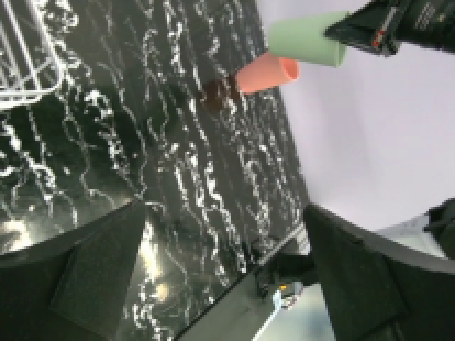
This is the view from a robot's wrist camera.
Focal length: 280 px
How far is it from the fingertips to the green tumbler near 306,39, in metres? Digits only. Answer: 0.42
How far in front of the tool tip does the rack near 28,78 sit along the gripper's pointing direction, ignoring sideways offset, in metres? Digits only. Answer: 0.22
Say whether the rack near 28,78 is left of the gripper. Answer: yes
